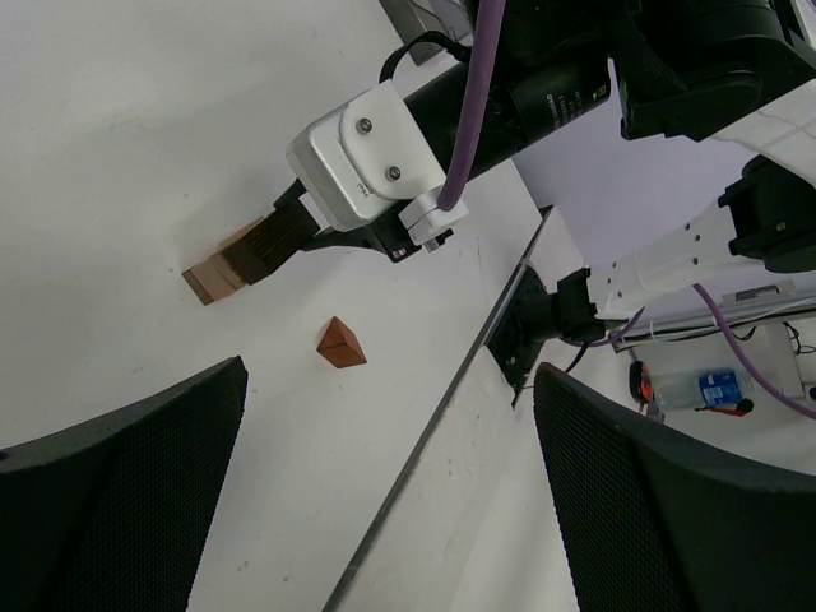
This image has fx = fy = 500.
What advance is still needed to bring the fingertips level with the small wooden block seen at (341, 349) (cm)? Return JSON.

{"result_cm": 16.8}

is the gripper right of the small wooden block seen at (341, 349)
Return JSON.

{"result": true}

